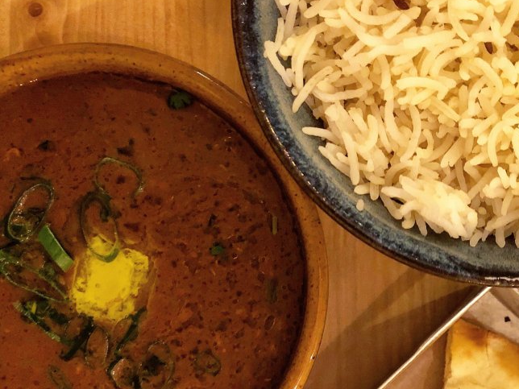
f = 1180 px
**How wide is the pat of butter from the gripper's point of view in centimeters?**
2.1 cm

**Give me the range from the camera to the pat of butter. Report lengths in centimeters.**
32.8 cm

